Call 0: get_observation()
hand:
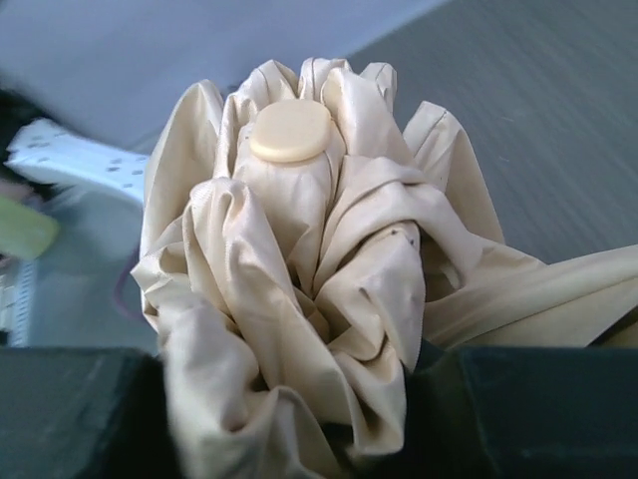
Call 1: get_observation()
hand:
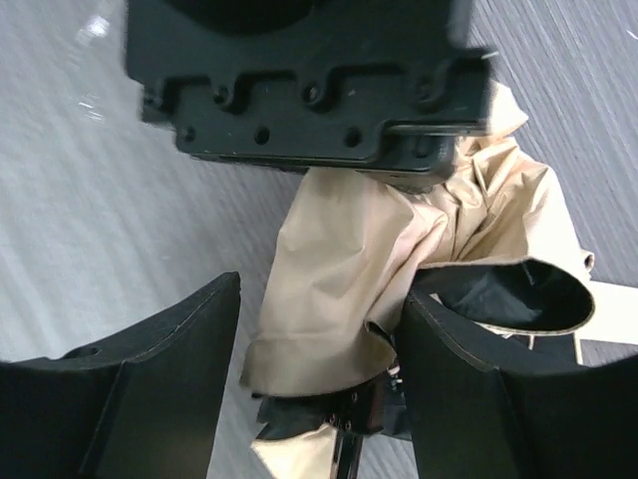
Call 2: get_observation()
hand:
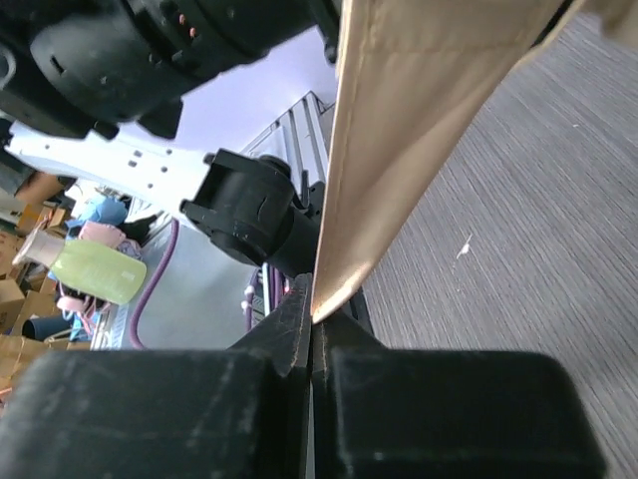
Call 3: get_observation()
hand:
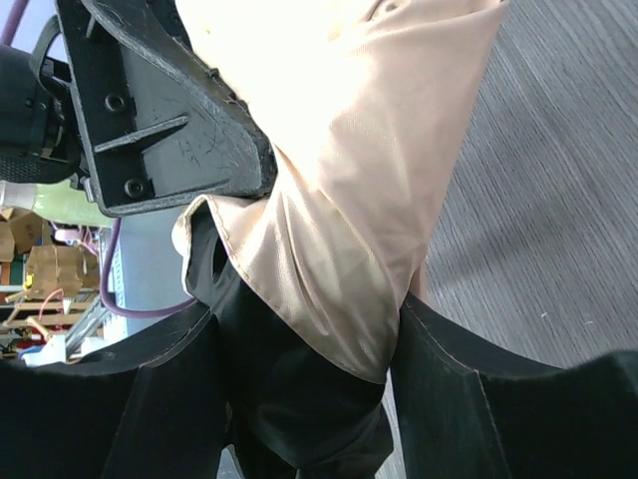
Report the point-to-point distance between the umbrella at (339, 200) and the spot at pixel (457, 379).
4.3 cm.
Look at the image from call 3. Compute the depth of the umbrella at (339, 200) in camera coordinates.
8.6 cm.
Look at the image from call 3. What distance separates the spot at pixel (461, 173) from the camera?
27.6 cm.
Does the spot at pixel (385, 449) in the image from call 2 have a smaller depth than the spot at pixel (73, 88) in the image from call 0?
Yep.
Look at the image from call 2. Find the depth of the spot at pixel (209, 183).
32.4 cm.
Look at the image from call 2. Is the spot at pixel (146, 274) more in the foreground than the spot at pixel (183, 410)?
Nope.
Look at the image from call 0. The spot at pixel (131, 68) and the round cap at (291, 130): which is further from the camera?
The spot at pixel (131, 68).
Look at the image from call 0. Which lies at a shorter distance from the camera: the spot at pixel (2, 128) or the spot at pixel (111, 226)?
The spot at pixel (2, 128).
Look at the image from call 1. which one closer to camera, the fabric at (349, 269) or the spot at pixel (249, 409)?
The fabric at (349, 269).
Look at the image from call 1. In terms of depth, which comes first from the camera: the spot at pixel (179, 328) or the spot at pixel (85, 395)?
The spot at pixel (85, 395).
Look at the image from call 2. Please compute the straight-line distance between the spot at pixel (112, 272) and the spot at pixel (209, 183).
43.3 cm.
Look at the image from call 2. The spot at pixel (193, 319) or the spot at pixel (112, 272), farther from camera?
The spot at pixel (112, 272).
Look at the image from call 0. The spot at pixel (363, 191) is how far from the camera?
9.1 cm.
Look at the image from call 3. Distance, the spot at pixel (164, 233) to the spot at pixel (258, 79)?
57.3 cm.
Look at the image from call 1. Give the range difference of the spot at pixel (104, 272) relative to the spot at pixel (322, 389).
3.6 cm.
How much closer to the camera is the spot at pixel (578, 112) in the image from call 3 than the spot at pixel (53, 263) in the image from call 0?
45.3 cm.
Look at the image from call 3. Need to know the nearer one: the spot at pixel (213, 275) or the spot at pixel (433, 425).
The spot at pixel (433, 425).
